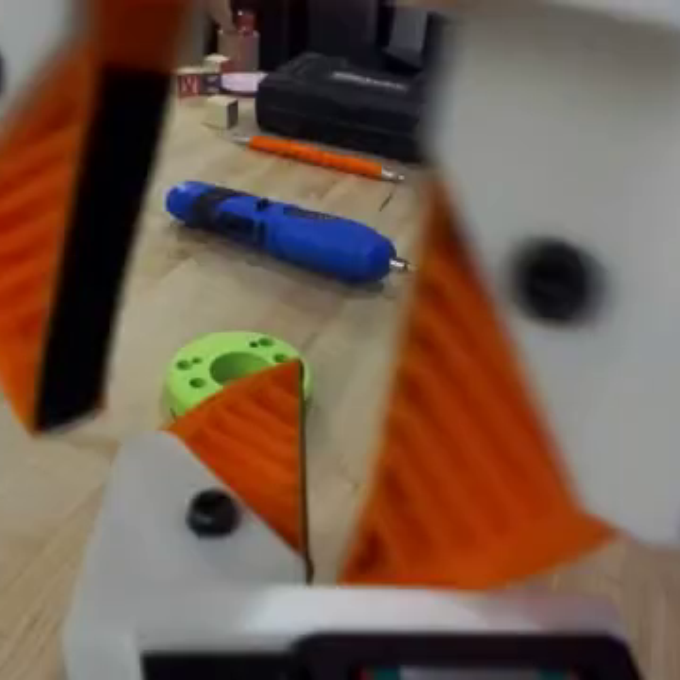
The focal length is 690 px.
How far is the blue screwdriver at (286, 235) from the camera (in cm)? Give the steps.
Physical size ≈ 4.3 cm
Endpoints: (280, 257), (296, 206)
Size in pixels = √((296 − 280)² + (257 − 206)²) = 53 px
Depth = focal length × physical size ÷ size in pixels = 690 × 4.3 ÷ 53 = 56.0 cm
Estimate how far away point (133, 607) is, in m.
0.104
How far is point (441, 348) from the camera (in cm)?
10.8
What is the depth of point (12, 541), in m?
0.331
